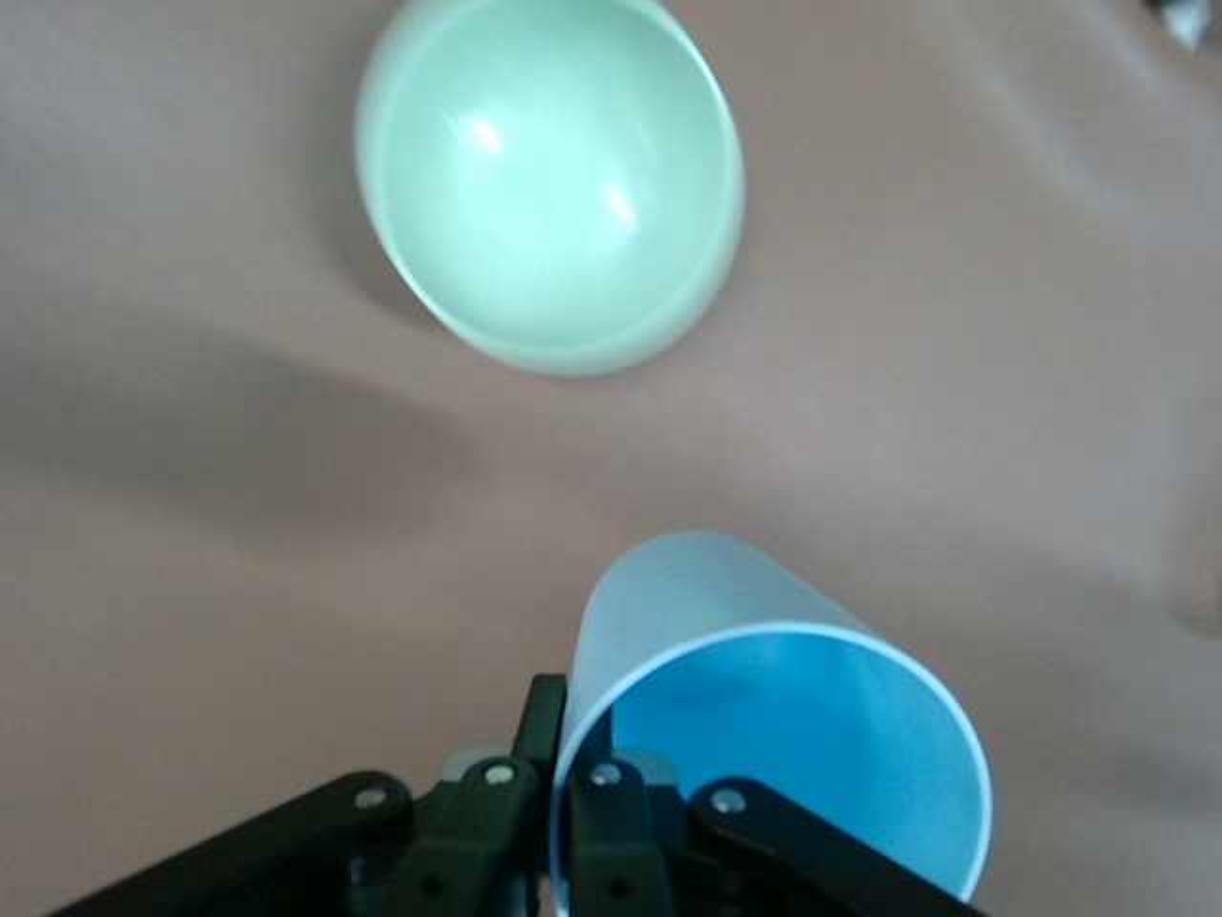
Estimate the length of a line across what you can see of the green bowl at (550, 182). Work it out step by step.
Actual span ~ 14.0 cm
Edge pixels: (359, 188), (743, 188)
Apparent span = 743 - 359 = 384 px
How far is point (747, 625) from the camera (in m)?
0.122
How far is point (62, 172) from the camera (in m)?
0.270
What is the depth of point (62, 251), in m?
0.275
